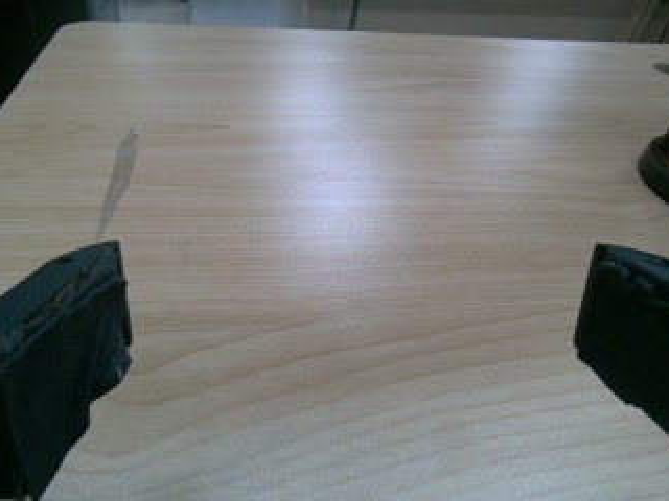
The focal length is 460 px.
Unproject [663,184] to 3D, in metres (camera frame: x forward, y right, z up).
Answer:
(0.253, 0.176, 0.035)

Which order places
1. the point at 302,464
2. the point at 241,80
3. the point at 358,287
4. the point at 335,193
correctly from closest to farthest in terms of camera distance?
the point at 302,464 < the point at 358,287 < the point at 335,193 < the point at 241,80

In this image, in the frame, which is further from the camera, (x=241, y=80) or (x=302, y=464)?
(x=241, y=80)

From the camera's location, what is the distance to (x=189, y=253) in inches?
6.90

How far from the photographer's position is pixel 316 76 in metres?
0.331

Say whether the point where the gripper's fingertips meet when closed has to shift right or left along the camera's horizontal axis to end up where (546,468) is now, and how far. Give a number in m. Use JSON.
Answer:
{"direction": "right", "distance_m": 0.057}

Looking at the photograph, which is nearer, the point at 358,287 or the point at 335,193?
the point at 358,287

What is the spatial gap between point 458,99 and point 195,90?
0.182m

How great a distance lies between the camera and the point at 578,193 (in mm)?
248

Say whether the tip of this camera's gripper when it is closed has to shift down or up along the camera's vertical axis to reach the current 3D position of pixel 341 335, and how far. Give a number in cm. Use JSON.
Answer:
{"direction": "down", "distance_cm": 2.7}

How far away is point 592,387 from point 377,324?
7.2 cm

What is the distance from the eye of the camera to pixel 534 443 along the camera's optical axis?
13.5cm

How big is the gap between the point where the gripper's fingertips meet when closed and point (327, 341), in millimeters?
50

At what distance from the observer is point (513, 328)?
168 millimetres

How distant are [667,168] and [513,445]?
0.675 feet

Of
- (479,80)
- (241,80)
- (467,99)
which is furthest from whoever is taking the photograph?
(479,80)

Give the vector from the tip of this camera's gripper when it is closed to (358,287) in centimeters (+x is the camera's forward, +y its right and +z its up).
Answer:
(6.2, 0.6, -1.2)

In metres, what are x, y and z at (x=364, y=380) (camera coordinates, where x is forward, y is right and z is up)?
(0.143, 0.009, -0.041)

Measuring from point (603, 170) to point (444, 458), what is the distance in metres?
0.218

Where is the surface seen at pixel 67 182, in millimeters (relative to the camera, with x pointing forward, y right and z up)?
(199, -122, 31)

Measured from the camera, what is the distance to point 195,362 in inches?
5.48

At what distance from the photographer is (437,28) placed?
151.4cm

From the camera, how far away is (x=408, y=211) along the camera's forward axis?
0.215m

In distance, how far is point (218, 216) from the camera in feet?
0.638

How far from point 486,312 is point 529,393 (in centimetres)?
3.4

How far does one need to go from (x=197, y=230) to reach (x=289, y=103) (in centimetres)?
13.7
